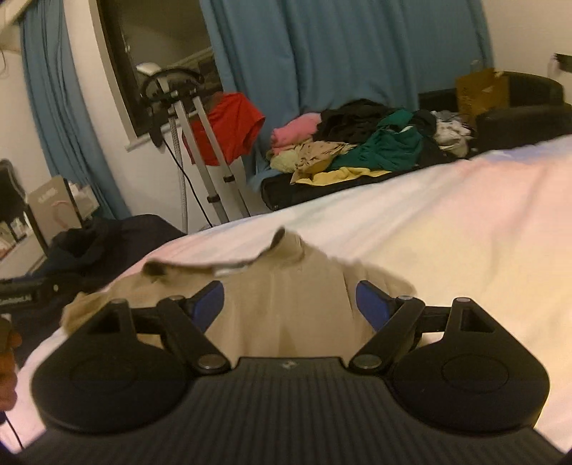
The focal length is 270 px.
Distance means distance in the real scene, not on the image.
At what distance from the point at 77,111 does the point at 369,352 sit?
1.95 meters

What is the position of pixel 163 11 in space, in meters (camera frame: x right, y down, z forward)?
(-0.783, -1.303, 1.102)

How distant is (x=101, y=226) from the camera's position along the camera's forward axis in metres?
0.42

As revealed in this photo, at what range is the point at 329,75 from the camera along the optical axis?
1.18 metres

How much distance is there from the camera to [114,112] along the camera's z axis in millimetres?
1307

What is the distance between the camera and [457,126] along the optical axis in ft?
3.20

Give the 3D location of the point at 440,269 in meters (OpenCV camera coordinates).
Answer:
(0.170, 0.053, 0.266)

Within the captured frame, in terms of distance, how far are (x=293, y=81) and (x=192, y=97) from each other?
1.663ft

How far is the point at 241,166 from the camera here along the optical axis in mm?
1224

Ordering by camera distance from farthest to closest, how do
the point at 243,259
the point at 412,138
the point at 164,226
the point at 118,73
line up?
the point at 118,73
the point at 412,138
the point at 164,226
the point at 243,259

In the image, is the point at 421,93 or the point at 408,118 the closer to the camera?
the point at 408,118

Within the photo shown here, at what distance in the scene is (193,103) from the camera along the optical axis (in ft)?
3.05

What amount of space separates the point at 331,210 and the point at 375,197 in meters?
0.07

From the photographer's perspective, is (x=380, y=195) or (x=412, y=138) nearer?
(x=380, y=195)

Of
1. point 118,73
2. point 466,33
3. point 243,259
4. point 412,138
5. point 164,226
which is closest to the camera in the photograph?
point 243,259

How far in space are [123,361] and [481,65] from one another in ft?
6.12

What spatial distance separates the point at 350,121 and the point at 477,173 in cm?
74.9

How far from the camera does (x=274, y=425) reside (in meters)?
0.04

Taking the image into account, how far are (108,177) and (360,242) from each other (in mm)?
1744

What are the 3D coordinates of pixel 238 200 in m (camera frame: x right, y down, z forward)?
(-0.234, -0.100, 1.180)

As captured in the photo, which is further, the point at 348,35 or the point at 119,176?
the point at 119,176

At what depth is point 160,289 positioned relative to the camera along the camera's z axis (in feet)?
1.04

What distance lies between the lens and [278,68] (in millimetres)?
1129
